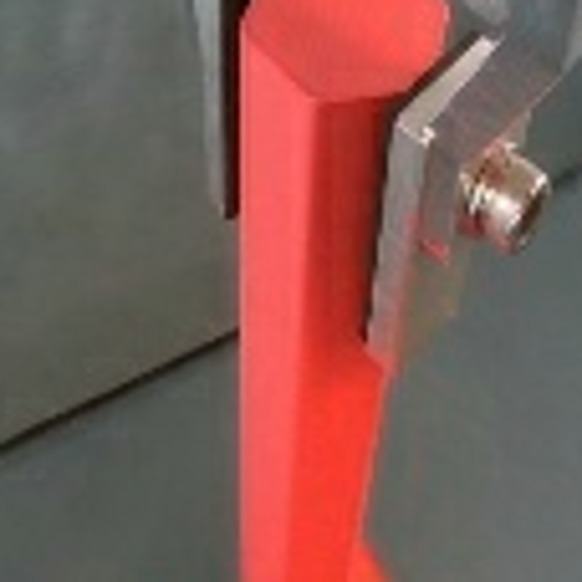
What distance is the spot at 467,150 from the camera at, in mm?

112mm

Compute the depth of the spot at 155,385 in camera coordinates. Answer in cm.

45.9cm

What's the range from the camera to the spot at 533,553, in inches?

16.2in

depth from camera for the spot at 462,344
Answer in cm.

48.5cm

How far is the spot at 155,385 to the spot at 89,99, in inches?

4.9in

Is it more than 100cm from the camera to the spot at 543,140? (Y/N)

N

